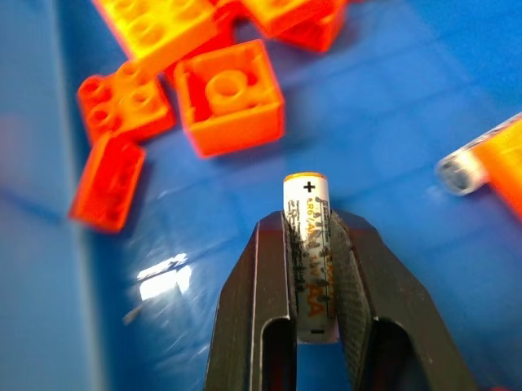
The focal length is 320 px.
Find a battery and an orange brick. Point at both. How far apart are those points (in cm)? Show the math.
Battery: pixel (305, 189), depth ≈ 9.6 cm
Orange brick: pixel (229, 93), depth ≈ 11.6 cm
Offset across the image ≈ 4.3 cm
Depth offset = 11.6 - 9.6 = 2.0 cm
Straight-line distance = √(offset across the image² + depth offset²) = √(4.3² + 2.0²) = 4.7 cm
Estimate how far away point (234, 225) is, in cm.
11.2
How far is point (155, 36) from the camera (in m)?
0.111
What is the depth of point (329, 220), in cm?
9.5
